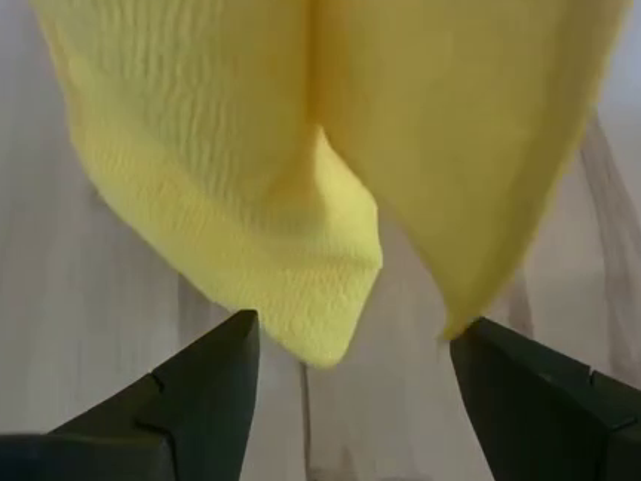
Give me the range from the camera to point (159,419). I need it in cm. around 6.1 cm
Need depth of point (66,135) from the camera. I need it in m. around 0.197 m
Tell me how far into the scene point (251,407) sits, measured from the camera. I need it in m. around 0.097 m
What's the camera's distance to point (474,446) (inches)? around 6.5 in
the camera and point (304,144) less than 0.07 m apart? nope
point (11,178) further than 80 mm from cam yep
